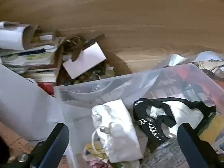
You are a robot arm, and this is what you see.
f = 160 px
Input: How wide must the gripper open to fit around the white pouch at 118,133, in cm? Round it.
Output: 5
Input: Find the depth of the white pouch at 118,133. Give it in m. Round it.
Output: 0.18
